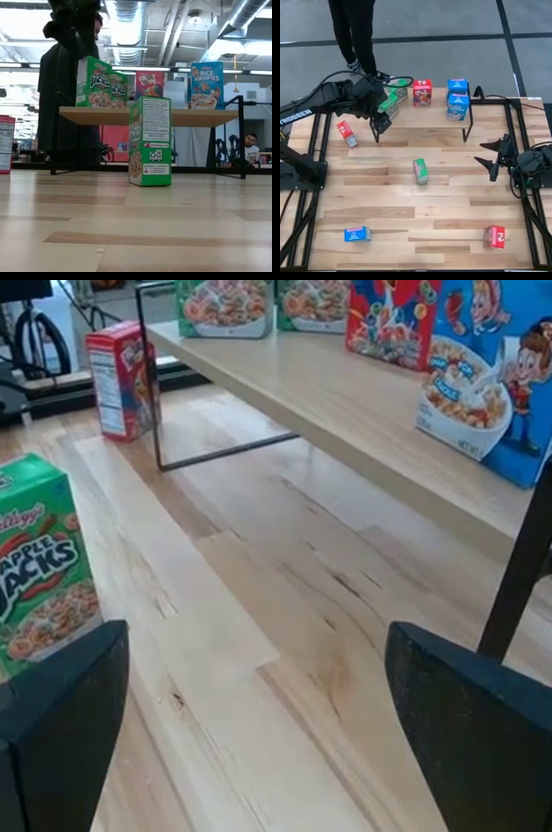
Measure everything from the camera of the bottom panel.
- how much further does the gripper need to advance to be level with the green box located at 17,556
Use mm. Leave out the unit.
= 170
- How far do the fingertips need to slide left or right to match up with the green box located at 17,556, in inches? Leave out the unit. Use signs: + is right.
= -4.9
